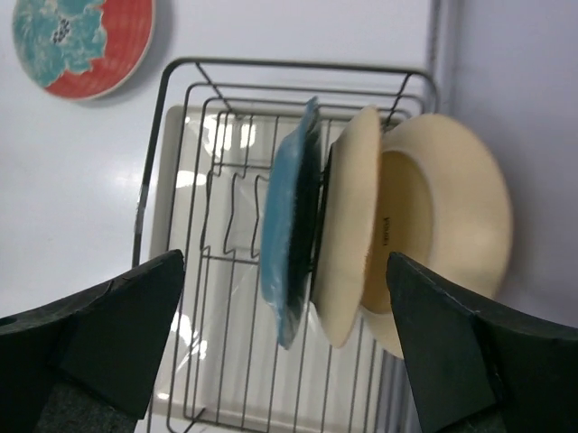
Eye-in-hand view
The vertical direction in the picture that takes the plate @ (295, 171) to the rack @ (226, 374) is down.
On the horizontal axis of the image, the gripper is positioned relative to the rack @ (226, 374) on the right.
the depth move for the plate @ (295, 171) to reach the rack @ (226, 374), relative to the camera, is farther
